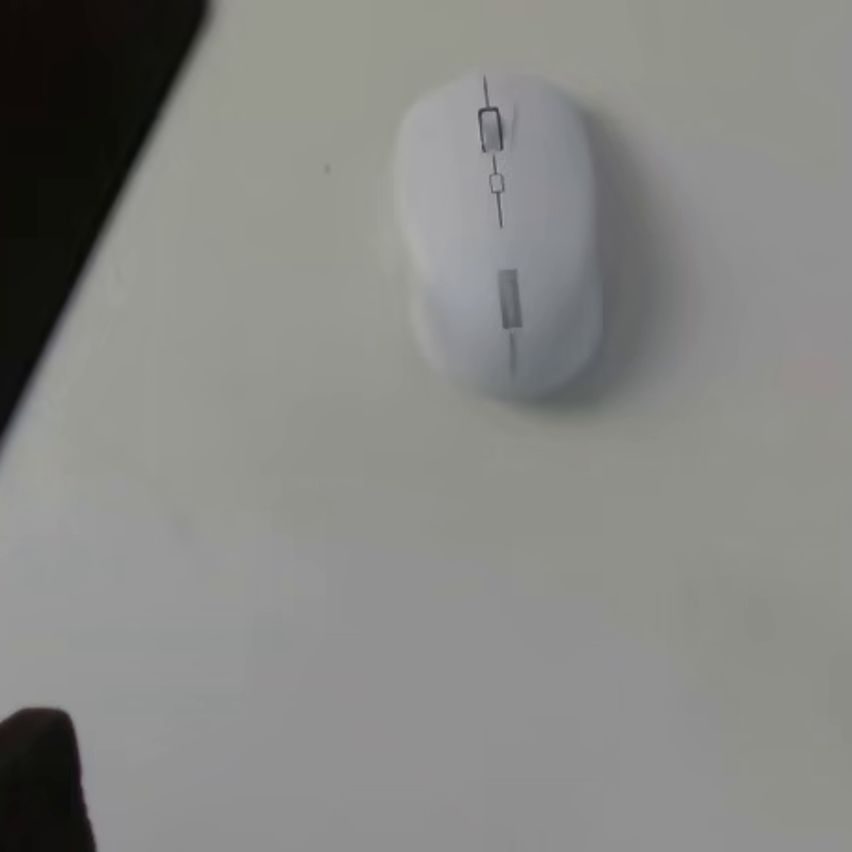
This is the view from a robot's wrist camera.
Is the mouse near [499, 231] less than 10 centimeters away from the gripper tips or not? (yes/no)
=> No
